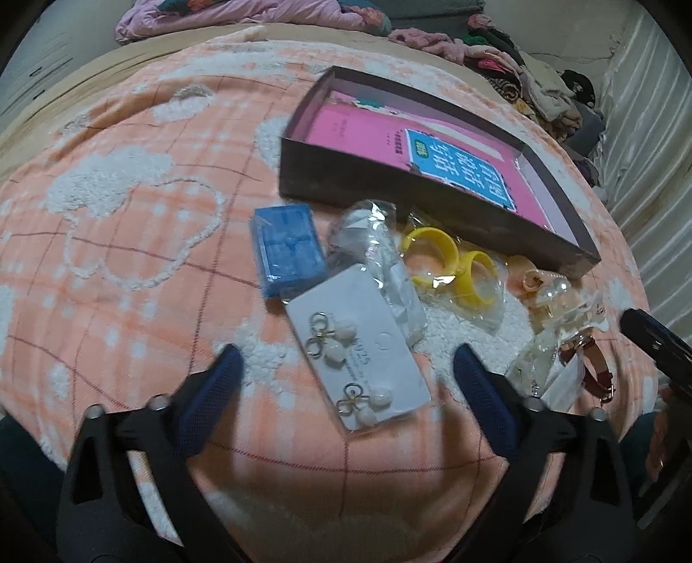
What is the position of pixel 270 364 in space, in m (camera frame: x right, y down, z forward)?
(-0.034, 0.040, 0.113)

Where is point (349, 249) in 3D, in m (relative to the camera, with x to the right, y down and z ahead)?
(0.002, -0.013, 0.128)

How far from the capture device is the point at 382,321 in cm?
10.2

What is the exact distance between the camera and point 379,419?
0.327 feet

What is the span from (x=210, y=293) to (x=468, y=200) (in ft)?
0.508

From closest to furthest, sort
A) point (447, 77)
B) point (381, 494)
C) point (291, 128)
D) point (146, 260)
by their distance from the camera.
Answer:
point (381, 494) → point (146, 260) → point (291, 128) → point (447, 77)

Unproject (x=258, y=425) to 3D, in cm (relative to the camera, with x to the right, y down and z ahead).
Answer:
(-3.8, 6.6, 9.9)

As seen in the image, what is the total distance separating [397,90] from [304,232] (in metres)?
0.277

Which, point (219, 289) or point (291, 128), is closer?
point (219, 289)

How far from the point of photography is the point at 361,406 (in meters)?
0.100

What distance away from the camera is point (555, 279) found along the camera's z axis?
0.168 m

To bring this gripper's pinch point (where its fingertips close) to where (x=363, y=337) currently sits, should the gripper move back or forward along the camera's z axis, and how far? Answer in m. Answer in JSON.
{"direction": "back", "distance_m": 0.028}

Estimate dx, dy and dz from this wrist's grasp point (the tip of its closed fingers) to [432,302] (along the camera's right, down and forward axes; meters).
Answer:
(0.052, -0.019, 0.021)

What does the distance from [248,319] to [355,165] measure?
0.321 ft

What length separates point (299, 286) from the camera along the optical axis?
0.386 ft

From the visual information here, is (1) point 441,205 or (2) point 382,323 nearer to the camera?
(2) point 382,323

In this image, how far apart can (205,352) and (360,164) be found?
124mm

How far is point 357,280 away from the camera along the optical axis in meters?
0.106

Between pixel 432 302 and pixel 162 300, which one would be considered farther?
pixel 432 302

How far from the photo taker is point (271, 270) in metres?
0.113

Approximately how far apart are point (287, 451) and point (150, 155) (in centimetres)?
23.1

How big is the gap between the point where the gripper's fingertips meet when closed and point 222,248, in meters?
0.083

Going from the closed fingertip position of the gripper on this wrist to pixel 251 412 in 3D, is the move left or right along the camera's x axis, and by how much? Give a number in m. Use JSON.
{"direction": "left", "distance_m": 0.041}

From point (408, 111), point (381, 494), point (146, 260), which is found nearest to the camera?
point (381, 494)

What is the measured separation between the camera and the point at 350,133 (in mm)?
221

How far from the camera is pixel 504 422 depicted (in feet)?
0.198

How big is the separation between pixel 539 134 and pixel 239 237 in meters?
0.831
